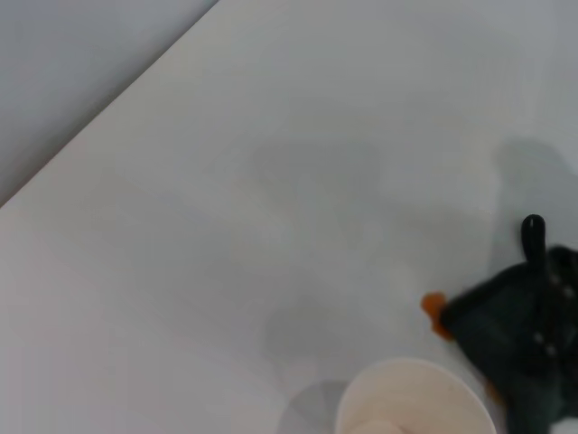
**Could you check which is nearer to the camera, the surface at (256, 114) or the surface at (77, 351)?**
surface at (77, 351)

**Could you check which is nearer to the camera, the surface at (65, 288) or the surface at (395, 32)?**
surface at (65, 288)

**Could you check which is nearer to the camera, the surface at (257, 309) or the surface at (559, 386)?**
surface at (559, 386)

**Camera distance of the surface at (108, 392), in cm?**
32.6

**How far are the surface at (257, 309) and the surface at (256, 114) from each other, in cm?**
17.6

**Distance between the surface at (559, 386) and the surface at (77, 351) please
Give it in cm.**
27.4

